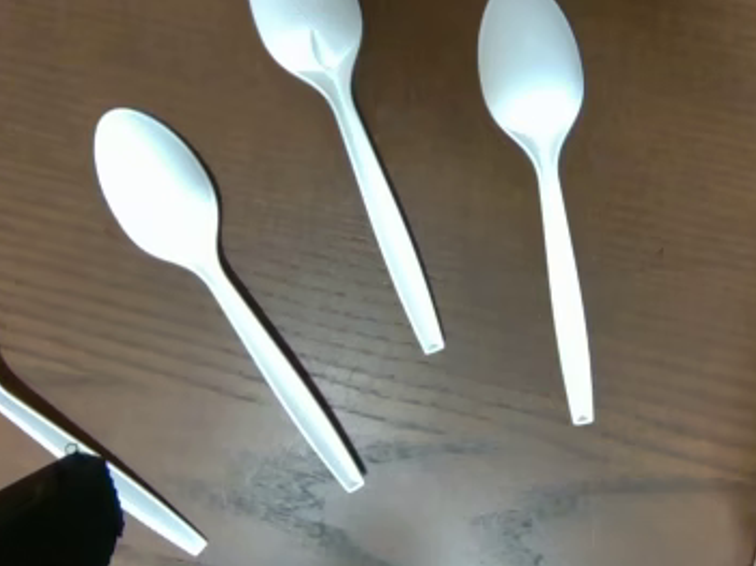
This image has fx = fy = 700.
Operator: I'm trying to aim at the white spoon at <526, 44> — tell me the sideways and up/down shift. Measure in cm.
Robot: right by 3.4 and up by 2.7
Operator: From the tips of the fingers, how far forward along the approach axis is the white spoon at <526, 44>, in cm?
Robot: 18.8
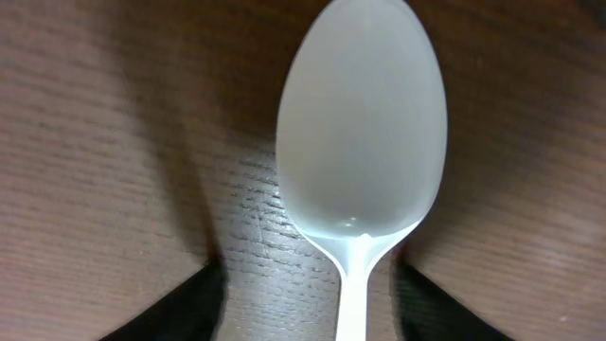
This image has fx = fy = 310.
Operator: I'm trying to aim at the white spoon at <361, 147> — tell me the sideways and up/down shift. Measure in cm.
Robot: right by 1.3 and up by 4.9
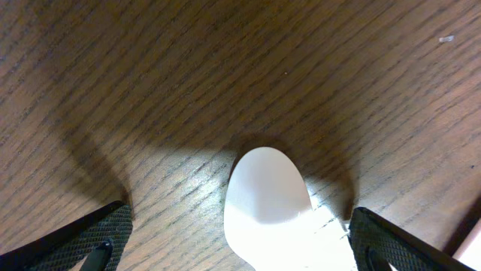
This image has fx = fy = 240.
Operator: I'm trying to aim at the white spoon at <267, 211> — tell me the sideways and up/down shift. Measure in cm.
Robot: right by 1.1 and up by 0.7
